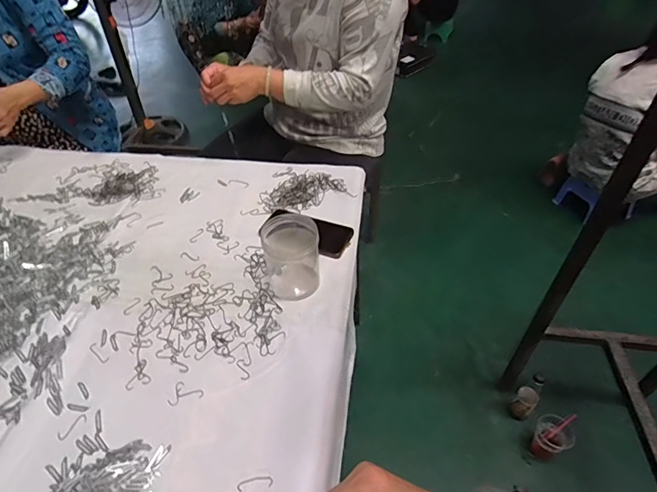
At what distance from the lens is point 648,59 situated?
1439 mm

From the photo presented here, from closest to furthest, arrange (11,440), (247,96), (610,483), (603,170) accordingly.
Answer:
(11,440)
(247,96)
(610,483)
(603,170)

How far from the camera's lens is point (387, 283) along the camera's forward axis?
1689mm

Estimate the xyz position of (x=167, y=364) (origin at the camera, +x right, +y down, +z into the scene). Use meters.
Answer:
(-0.238, 0.174, 0.607)

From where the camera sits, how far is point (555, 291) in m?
1.142

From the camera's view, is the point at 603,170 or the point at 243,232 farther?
the point at 603,170

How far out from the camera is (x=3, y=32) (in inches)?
39.94

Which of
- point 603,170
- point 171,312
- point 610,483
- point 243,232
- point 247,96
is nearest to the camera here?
point 171,312

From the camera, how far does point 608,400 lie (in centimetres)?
129.0

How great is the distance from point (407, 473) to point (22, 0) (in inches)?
62.32

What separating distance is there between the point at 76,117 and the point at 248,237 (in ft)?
2.774

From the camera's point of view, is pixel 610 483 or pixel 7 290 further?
pixel 610 483

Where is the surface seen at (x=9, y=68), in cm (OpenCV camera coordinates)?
(-84.5, -47.0, 106.8)

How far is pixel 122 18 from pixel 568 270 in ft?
7.642

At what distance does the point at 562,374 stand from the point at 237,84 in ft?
4.143

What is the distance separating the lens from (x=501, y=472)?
1.217 m

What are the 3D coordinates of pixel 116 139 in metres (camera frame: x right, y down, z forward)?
(-0.705, -0.354, 1.357)

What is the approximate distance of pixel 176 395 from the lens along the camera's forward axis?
1.873 feet

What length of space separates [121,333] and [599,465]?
127.4 cm

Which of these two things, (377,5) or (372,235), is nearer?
(377,5)

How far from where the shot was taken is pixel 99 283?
2.360 ft

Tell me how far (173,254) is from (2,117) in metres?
0.576

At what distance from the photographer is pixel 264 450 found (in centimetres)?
51.9
